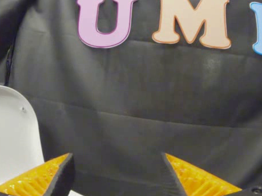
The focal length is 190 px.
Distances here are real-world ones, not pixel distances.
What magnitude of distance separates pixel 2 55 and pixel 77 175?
31.26 inches

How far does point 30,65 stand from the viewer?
32.12 inches

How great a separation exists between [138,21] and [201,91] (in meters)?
0.430

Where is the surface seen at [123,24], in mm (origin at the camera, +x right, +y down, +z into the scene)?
(-30, -363, 744)

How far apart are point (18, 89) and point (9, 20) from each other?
41.0cm

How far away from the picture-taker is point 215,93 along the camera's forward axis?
72.0cm

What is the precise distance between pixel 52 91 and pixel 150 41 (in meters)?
0.511

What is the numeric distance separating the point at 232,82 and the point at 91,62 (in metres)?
0.614

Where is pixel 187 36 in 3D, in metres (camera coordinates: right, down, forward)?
(0.231, -0.286, 0.701)

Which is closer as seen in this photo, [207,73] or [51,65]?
[207,73]

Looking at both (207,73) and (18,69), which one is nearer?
(207,73)

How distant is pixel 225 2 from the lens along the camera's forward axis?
0.658 meters

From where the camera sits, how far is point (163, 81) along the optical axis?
748 millimetres

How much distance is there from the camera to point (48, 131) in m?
0.837

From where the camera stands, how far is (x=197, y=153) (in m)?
0.750

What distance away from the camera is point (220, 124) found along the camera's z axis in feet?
2.405

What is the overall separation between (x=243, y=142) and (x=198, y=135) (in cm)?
23.4

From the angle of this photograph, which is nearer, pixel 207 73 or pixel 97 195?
pixel 207 73

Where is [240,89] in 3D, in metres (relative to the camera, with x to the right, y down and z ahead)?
(0.468, -0.035, 0.700)

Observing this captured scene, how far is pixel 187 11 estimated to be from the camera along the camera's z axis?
2.255 ft

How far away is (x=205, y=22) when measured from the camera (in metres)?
0.684
